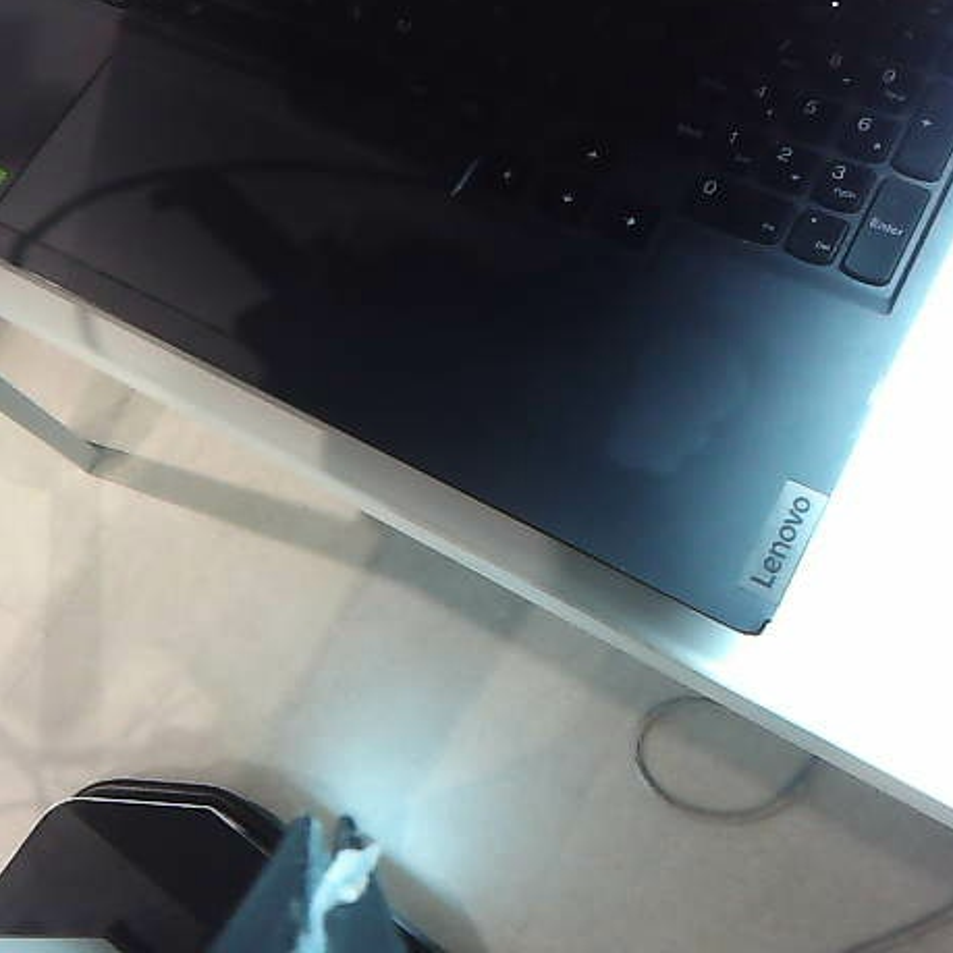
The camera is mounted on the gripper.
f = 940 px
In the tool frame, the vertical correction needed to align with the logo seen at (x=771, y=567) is 67 millimetres down.
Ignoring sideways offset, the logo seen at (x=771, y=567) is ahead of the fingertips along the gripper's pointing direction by 127 millimetres.
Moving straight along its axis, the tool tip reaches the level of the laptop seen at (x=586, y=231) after 215 millimetres.
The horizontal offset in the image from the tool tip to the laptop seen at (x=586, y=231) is 58 millimetres right.
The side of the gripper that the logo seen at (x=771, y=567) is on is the right.
